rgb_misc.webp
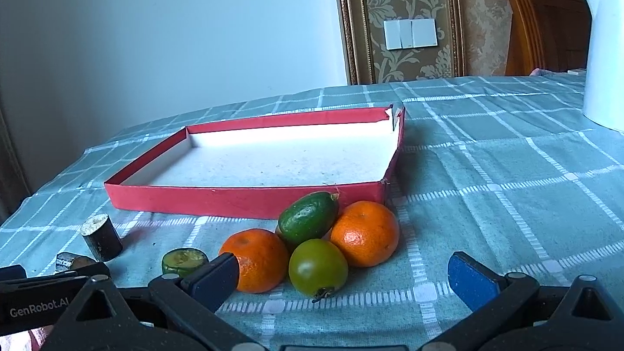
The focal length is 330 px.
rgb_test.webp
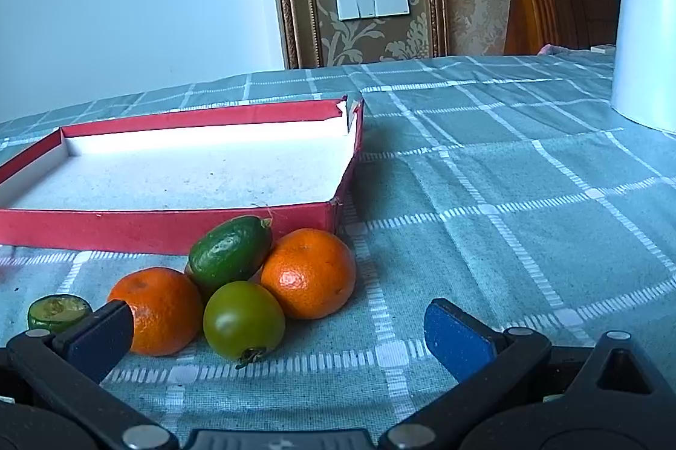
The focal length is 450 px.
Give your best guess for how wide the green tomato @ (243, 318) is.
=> 1.4 inches
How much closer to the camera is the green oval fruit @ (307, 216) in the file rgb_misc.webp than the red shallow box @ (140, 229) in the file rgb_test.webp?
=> 2.6 inches
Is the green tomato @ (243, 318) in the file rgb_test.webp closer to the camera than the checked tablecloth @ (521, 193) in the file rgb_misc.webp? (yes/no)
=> yes
